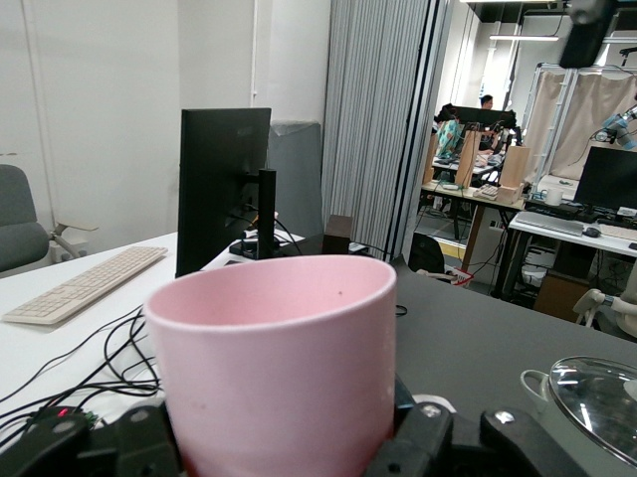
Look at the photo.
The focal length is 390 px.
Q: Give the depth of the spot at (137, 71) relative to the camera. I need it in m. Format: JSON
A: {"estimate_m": 2.21}
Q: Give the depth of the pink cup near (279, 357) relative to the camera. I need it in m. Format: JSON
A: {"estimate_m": 0.08}
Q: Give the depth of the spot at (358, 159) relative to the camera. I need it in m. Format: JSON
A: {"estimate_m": 2.49}
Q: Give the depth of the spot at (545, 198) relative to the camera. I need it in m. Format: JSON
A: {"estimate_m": 2.37}
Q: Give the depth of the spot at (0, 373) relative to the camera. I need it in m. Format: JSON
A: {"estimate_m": 0.67}
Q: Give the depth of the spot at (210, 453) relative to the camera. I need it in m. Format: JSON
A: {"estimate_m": 0.09}
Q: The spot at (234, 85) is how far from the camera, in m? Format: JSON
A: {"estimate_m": 2.21}
